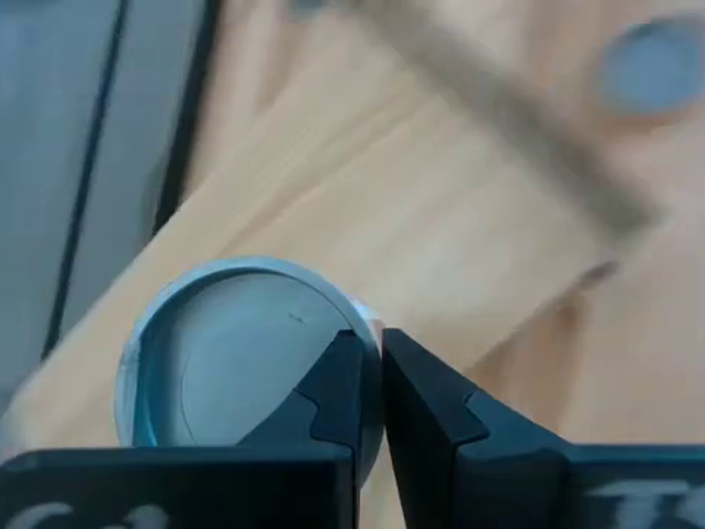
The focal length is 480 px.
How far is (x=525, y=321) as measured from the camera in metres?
0.224

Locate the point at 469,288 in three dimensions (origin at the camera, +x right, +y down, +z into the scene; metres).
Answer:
(0.057, 0.012, 0.236)

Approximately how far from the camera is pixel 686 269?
0.327 m

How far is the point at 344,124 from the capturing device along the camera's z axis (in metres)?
0.277

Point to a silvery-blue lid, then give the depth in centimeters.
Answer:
[237, 366], 11.8 centimeters

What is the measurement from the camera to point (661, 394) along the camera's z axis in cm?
32.2

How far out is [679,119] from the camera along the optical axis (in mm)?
341

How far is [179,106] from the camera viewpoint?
518mm

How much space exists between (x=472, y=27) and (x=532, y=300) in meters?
0.287

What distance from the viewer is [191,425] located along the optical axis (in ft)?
0.387

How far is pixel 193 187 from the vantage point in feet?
1.667

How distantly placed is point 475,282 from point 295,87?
163mm

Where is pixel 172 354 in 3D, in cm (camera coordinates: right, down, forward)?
(-4.7, 2.4, 12.1)

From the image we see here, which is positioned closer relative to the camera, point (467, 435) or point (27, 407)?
point (467, 435)

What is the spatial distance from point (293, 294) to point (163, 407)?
0.148ft

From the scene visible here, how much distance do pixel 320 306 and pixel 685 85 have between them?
1.109ft

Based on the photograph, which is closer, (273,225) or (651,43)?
(273,225)

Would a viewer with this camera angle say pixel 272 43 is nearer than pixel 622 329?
No
